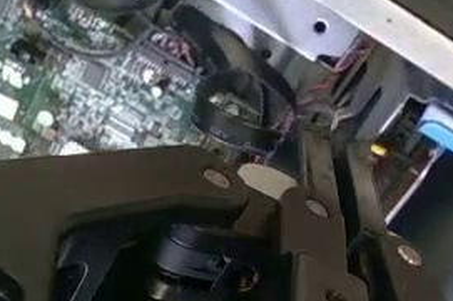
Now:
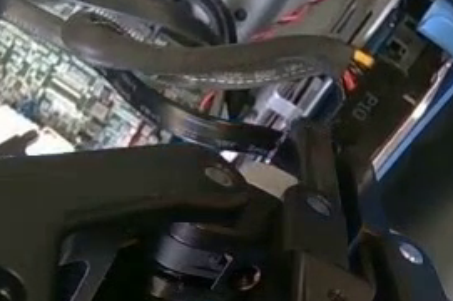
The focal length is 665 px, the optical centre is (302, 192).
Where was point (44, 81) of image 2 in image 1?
[102, 119]
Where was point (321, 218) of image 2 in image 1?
on the gripper
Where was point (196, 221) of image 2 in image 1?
on the gripper
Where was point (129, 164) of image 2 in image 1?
on the gripper
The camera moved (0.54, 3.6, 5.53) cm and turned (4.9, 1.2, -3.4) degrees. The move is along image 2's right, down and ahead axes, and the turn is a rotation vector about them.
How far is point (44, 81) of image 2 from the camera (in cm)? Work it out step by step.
Match in image 1: (102, 119)
Lens distortion: small
With the camera's turn undone = (102, 119) rotated by (-4.9, -1.2, 3.4) degrees = (91, 164)
Shift in y = 164 − 81 = 83 px
Pixels from centre = 164 − 192 = -28 px
Depth = (focal length × move down − pixels from centre × move ahead) / shift = (665 × 3.6 − (-28) × 5.53) / 83 = (2394 − (-154.84)) / 83 = 2548.84 / 83 = 30.7 cm
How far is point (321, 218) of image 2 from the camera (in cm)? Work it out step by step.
Match in image 1: it moves with the camera, so can't triangulate
Estimated depth ≈ 12.1 cm
